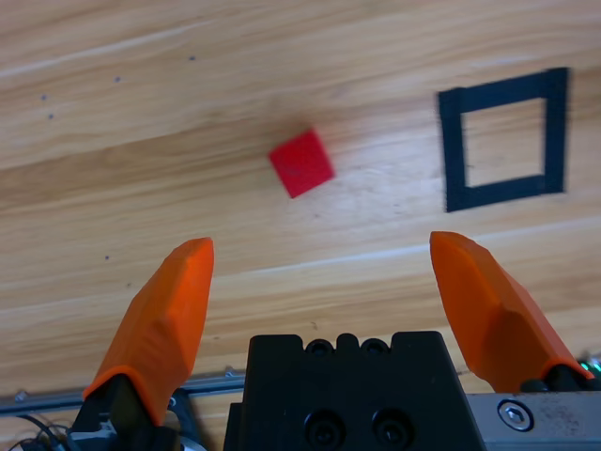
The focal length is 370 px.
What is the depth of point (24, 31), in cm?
29.8
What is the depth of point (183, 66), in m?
0.30
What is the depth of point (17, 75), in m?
0.31
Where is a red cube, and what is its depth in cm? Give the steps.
Position in the image: (301, 163)
Edge pixels: (290, 140), (314, 186)
Apparent size = sqrt((314 - 290)**2 + (186 - 140)**2) = 52 px
Physical size ~ 4.0 cm
Depth = focal length * physical size / apparent size = 370 * 4.0 / 52 = 28.5 cm
